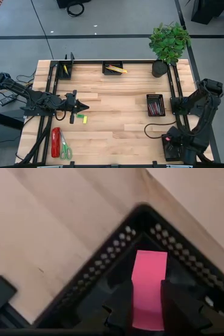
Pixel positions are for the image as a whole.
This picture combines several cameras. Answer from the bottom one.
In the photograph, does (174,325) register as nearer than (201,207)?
Yes

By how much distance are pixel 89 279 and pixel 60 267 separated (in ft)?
0.105

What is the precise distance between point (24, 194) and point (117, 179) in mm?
91

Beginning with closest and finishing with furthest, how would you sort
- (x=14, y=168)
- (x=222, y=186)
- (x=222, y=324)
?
(x=222, y=324) < (x=222, y=186) < (x=14, y=168)

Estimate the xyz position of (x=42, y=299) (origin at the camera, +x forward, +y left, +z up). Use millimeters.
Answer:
(206, 70, -48)

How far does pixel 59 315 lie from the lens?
0.646 feet

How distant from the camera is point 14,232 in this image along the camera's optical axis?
202 mm

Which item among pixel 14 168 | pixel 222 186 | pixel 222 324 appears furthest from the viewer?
pixel 14 168

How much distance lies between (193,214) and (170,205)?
0.072ft

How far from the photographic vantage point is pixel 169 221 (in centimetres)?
17.7

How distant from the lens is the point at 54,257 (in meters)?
0.198

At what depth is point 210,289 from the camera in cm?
16.3

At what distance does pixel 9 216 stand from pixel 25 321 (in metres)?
0.107

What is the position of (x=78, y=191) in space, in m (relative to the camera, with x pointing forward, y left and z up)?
(0.187, 0.031, 0.056)

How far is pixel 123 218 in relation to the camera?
184mm

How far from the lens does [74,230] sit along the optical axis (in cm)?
19.2

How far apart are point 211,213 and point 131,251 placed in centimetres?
8.0

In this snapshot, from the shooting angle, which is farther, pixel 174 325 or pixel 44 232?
pixel 44 232

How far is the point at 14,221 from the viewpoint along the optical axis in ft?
0.658

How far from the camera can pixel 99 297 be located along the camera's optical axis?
192 millimetres

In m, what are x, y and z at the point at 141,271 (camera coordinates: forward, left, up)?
(0.107, -0.016, -0.011)

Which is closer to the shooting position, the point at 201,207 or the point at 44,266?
the point at 201,207

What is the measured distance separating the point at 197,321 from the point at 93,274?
0.441ft
